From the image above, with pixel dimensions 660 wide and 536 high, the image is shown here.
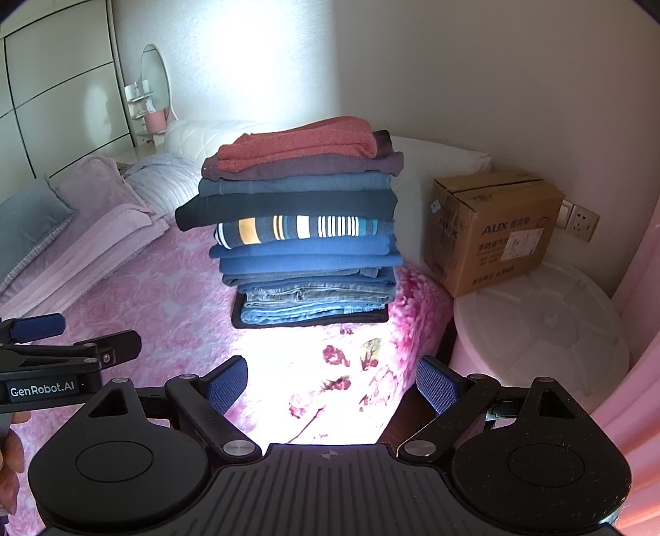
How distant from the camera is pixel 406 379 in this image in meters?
0.72

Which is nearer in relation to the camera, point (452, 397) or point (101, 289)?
point (452, 397)

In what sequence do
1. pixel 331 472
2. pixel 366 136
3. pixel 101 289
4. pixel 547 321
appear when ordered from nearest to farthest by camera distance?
pixel 331 472, pixel 366 136, pixel 547 321, pixel 101 289

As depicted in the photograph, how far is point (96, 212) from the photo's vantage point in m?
0.75

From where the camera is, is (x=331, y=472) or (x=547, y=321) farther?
(x=547, y=321)

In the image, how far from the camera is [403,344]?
641mm

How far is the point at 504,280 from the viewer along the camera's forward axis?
667 millimetres

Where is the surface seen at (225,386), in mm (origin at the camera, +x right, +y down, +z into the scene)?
(-37, 37, 103)

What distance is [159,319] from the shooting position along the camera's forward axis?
28.54 inches

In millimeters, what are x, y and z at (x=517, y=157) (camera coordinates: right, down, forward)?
(510, -338, 640)

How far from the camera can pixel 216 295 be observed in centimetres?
76.6

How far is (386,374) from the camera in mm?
614

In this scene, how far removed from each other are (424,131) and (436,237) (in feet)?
1.19

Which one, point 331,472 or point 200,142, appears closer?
point 331,472

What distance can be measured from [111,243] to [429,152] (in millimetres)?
973

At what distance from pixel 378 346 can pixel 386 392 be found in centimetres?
13.1

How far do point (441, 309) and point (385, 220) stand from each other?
0.43 m

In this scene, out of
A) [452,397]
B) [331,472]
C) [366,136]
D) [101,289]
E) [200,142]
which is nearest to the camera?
[331,472]

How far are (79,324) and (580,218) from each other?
156.6cm

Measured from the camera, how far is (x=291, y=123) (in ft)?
3.42

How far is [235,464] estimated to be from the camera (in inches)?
2.04

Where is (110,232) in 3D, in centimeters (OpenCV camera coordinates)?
(-68.0, -16.5, 77.9)

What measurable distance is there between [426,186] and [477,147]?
22.1cm
